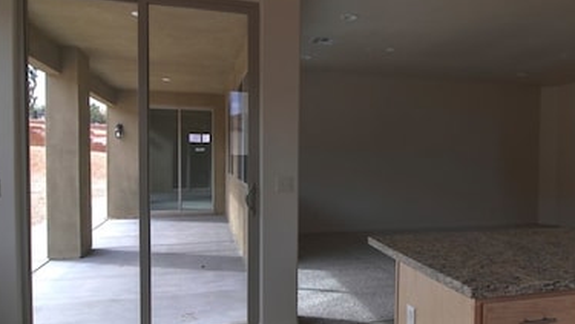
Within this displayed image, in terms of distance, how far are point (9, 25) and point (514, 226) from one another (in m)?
8.18

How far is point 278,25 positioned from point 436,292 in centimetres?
236

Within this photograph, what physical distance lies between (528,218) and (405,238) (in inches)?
305

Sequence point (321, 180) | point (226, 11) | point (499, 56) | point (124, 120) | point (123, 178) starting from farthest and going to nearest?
point (321, 180), point (499, 56), point (123, 178), point (124, 120), point (226, 11)

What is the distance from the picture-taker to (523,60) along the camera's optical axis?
672cm

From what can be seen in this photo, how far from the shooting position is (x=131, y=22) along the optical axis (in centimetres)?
371

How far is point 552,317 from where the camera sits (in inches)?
62.5

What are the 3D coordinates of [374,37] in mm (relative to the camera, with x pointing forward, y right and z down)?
(5757, 1033, -1445)

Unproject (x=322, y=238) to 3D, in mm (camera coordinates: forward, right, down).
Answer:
(7641, 565, 1201)

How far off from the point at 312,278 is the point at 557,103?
6.31m

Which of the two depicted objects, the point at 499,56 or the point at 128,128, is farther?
the point at 499,56

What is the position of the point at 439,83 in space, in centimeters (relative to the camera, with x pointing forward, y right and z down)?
(849, 268, -137)

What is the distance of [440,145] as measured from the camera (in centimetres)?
853

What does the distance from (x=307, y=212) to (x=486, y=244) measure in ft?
19.8

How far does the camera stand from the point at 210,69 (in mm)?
3818

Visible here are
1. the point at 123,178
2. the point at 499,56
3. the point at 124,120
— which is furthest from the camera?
the point at 499,56

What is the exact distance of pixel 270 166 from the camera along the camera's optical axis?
11.7 ft

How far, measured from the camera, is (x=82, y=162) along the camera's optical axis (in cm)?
576

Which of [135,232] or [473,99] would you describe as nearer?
[135,232]

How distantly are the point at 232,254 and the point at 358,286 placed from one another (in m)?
1.51

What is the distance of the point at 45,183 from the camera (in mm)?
5270

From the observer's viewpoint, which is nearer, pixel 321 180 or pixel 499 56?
pixel 499 56

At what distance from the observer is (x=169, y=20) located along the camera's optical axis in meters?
3.54
